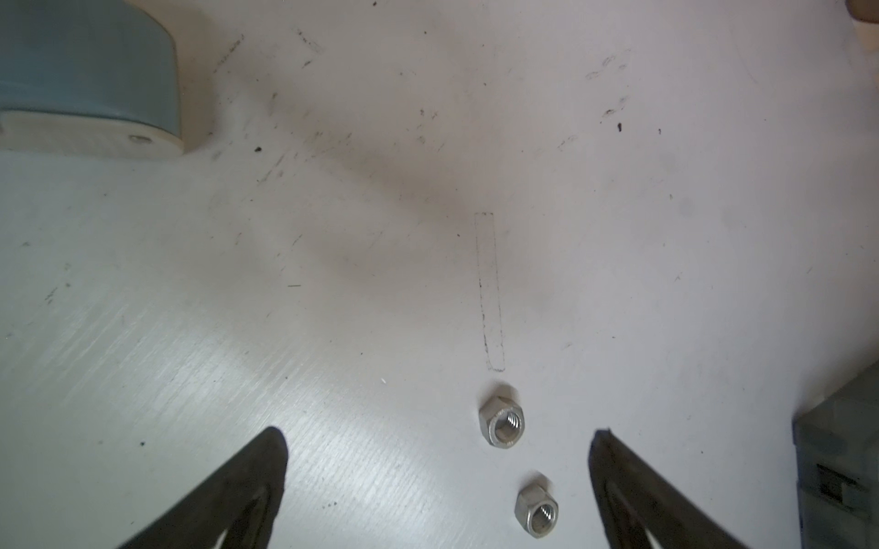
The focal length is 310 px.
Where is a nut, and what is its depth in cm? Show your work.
Pixel: (535, 504)
Edges: (521, 525), (550, 496)
Span in pixels = √((550 − 521)² + (525 − 496)²) = 41 px
Real span ≈ 2.4 cm
Distance = focal length × real span ÷ span in pixels = 310 × 2.4 ÷ 41 = 18.1 cm
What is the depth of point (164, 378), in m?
0.13
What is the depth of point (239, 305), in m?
0.14
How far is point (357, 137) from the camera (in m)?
0.15
